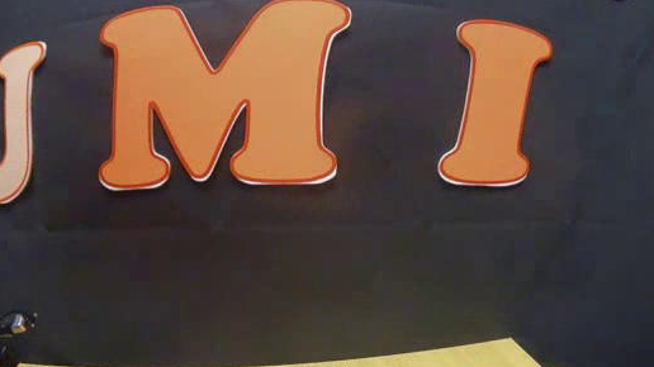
Given the point at column 497, row 320 and the point at column 219, row 115, return the one closer to the camera.
Answer: The point at column 219, row 115.
Of the point at column 307, row 176 and the point at column 586, row 344, which one is farther from the camera?
Answer: The point at column 586, row 344.
In terms of distance from the camera, by what margin does the point at column 549, row 320 exceed the point at column 612, row 31?
Answer: Approximately 4.9 in.
Distance from the point at column 549, row 320 to the point at column 586, row 344?
Answer: Approximately 5.8 in.
